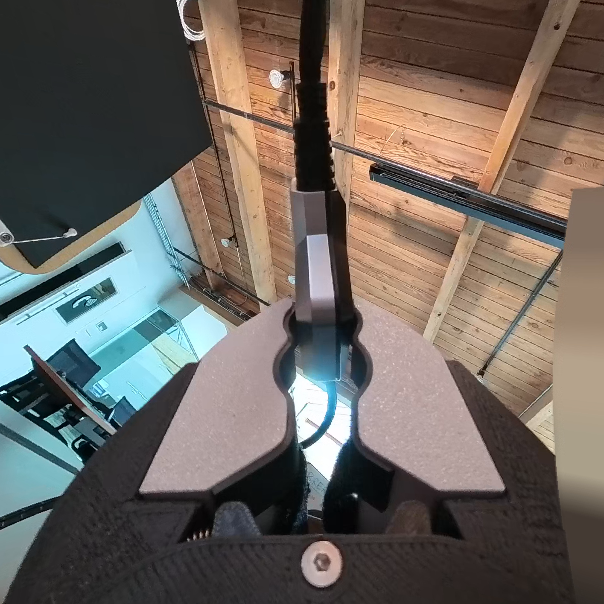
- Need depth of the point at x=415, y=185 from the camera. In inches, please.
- 93.6 in
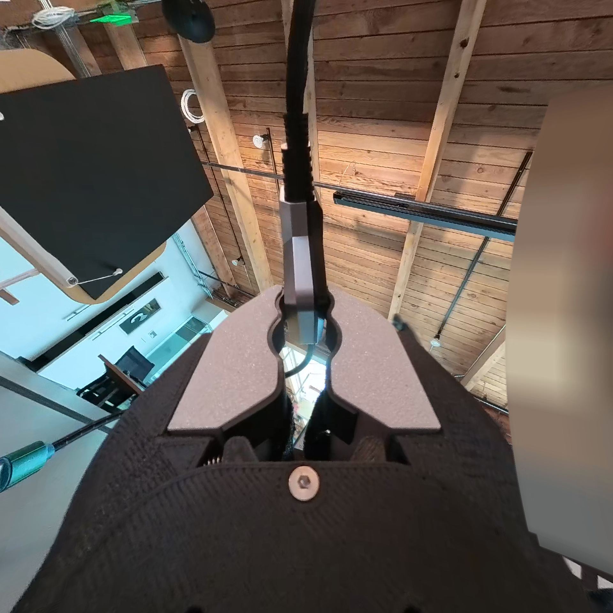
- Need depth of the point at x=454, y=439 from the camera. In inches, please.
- 2.4 in
